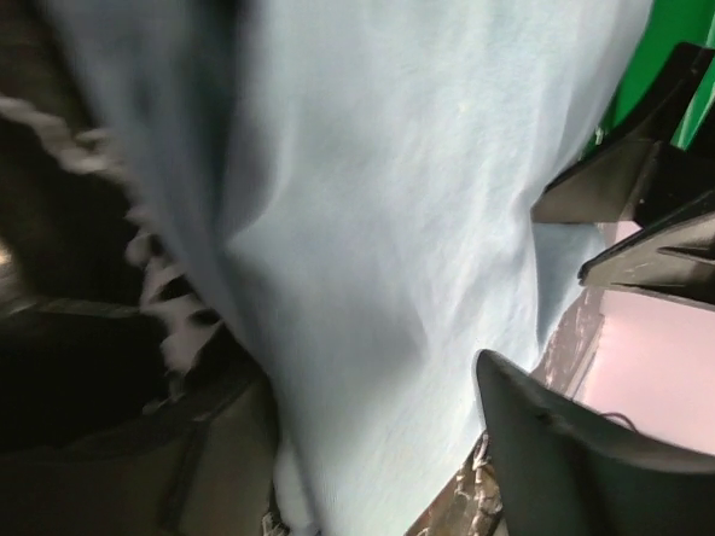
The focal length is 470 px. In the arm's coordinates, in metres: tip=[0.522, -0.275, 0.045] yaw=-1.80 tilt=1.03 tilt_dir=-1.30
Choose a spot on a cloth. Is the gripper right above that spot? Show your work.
Cloth: pixel (342, 159)
Where the gripper would land: (379, 355)
Error right in the picture ≈ -0.016 m
Error up in the picture ≈ 0.062 m
Picture right, in the arm's axes = (cos(yaw), sin(yaw)) = (cos(-1.80), sin(-1.80)) = (-0.227, -0.974)
Picture up, in the arm's axes = (-sin(yaw), cos(yaw)) = (0.974, -0.227)
Move = error right × picture right + error up × picture up = -0.016 × (-0.227, -0.974) + 0.062 × (0.974, -0.227) = (0.064, 0.002) m
New position = tip + move = (0.522, -0.275) + (0.064, 0.002) = (0.586, -0.273) m
Length of the move = √(0.064² + 0.002²) = 0.064 m
Lined up (within 0.02 m)? 0.064 ≥ 0.02, so no
